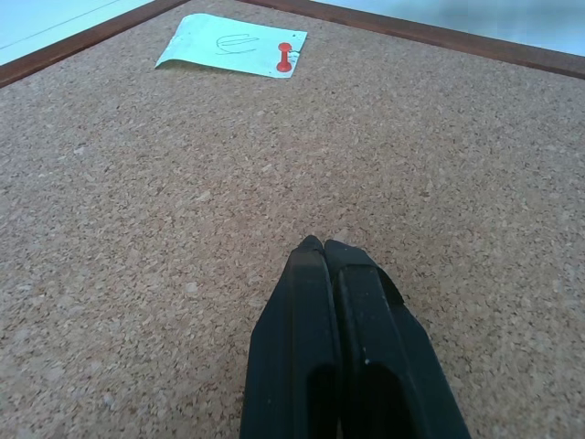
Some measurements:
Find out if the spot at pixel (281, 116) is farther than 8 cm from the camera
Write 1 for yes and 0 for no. 1
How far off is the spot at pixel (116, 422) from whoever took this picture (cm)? About 8.2 cm
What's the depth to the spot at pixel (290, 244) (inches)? About 4.4 in
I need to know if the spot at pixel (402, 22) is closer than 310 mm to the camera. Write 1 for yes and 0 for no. 1
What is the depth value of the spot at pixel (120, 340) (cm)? About 9.4 cm
